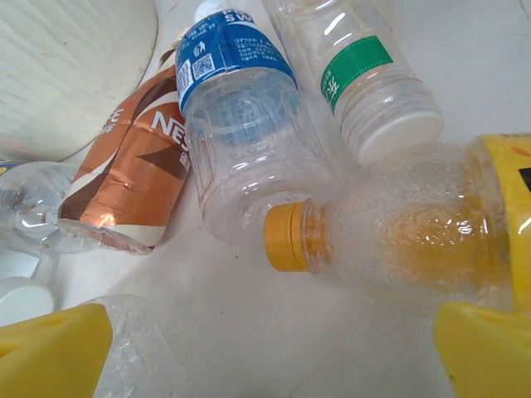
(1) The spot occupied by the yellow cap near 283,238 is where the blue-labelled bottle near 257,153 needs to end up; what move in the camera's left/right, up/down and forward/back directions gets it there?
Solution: 1.1 centimetres right, 3.7 centimetres down, 1.9 centimetres back
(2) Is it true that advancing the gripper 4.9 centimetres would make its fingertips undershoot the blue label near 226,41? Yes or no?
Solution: yes
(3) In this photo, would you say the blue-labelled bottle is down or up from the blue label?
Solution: down
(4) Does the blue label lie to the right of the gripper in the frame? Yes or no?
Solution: no
